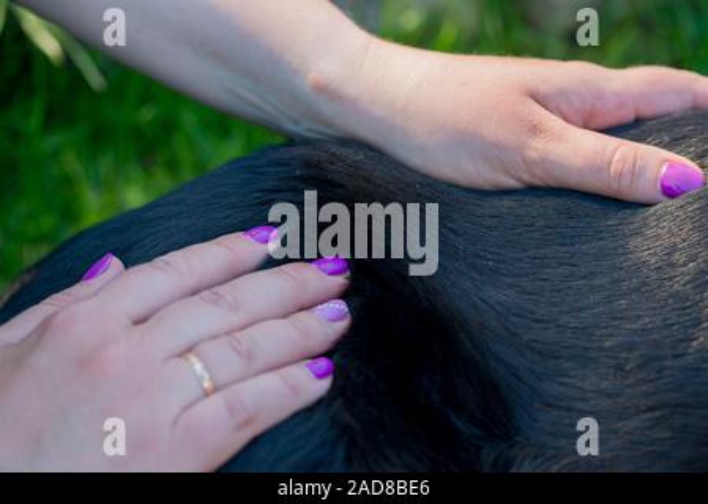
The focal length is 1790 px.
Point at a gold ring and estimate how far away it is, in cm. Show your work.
Position in the image: (201, 374)
Edges: (188, 352), (213, 392)
Span in pixels = √((213 - 188)² + (392 - 352)²) = 47 px
Physical span ≈ 1.9 cm
Distance = focal length · physical span / span in pixels = 1790 · 1.9 / 47 = 72.4 cm
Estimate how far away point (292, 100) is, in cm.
94.8
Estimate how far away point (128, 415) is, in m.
0.69
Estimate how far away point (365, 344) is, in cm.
72.3
